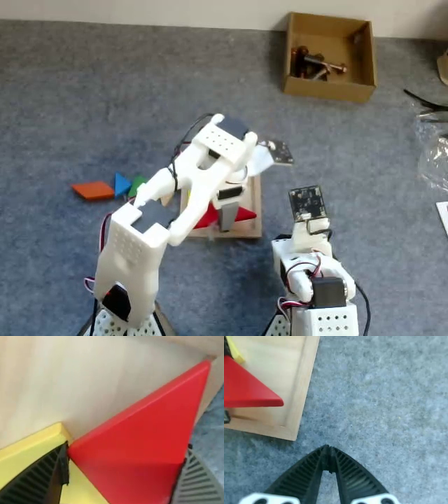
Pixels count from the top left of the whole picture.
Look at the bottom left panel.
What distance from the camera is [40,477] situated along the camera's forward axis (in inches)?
3.87

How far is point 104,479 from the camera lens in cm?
12.0

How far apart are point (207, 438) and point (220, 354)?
0.176 ft

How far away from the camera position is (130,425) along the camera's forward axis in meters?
0.102

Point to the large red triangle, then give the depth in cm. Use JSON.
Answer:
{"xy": [141, 457], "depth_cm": 11.0}

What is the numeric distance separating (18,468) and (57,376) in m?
0.050

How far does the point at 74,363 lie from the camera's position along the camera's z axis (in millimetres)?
106

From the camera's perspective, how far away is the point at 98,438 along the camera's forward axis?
107mm

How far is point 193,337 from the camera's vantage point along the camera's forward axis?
10.4 centimetres

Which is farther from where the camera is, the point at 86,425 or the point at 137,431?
the point at 86,425

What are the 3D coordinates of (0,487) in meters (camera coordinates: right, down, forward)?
(-0.057, 0.034, 0.129)

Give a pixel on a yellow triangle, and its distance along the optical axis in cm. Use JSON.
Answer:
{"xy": [3, 466], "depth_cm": 12.1}

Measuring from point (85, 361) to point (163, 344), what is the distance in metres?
0.033

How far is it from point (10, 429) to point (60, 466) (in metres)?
0.032

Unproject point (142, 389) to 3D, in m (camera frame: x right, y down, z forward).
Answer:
(0.014, -0.014, 0.120)

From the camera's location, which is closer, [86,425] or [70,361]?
[70,361]

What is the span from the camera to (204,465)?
0.343ft

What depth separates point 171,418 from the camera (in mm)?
98

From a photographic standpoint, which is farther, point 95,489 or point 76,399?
point 95,489
